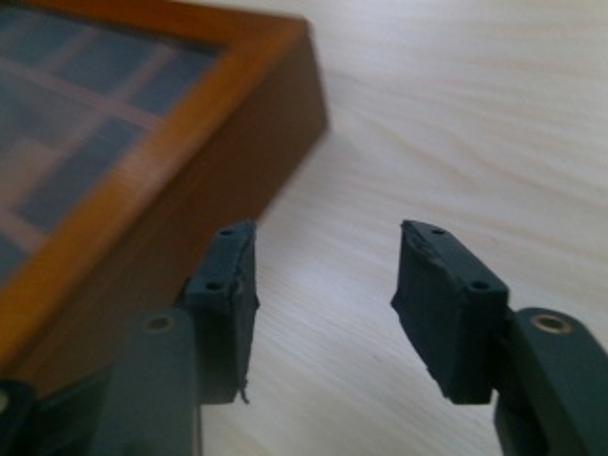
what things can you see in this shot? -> there's a brown wooden box-like object with dark panels on top, a pale wood-grain surface and two dark gripper fingers.
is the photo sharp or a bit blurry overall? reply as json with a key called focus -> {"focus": "a bit blurry"}
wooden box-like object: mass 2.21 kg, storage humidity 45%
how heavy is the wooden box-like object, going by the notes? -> 2.21 kg
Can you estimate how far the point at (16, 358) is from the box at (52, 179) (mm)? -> Straight line: 85 millimetres.
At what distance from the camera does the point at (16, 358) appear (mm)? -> 121 millimetres from the camera.
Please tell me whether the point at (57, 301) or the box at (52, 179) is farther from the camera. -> The box at (52, 179) is deeper.
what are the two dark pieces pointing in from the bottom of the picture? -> they're the fingers of the gripper.
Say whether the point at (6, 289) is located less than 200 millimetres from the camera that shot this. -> yes
